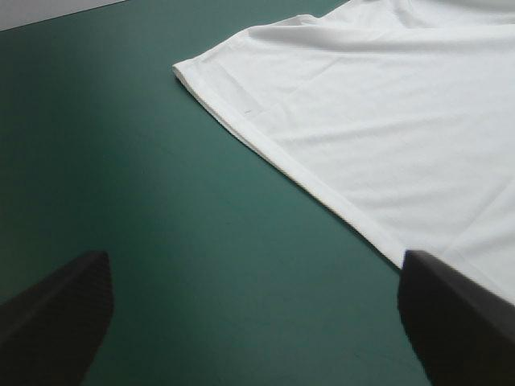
**Looking down the gripper's axis, how far ahead of the tips is the T-shirt at [378, 100]? Reply in plain English.**
0.375 m.

**Which way is the T-shirt at [378, 100], left or right of the gripper jaws? Reply in plain English.**
Right, I think.

